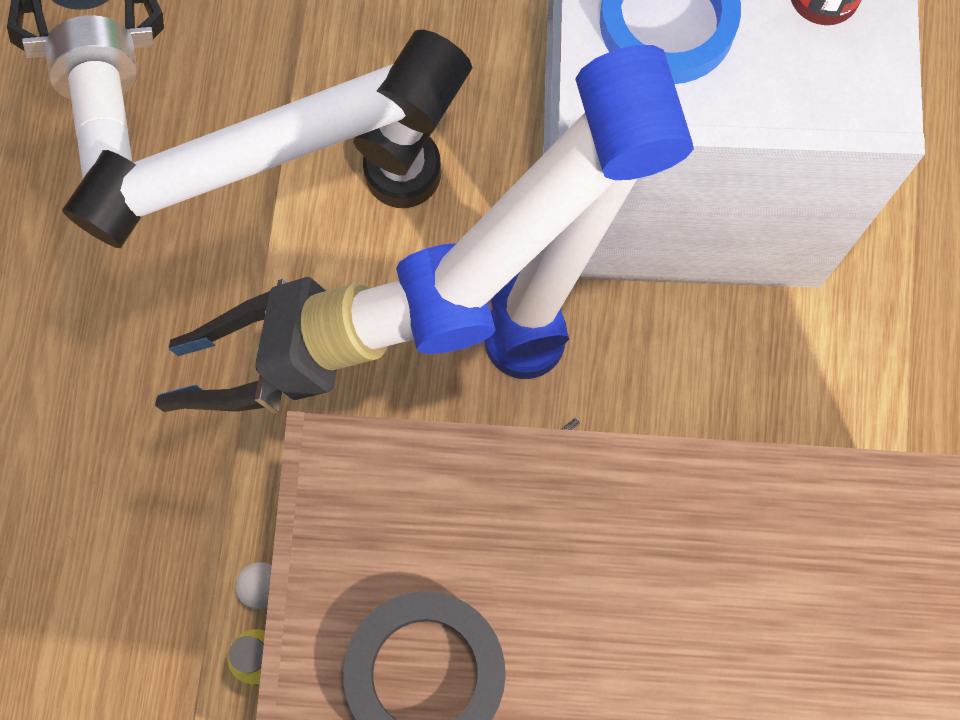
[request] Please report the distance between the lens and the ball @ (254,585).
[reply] 1.29 m.
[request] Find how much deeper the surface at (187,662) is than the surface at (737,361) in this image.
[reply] 0.64 m.
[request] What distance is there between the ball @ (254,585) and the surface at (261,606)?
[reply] 0.02 m.
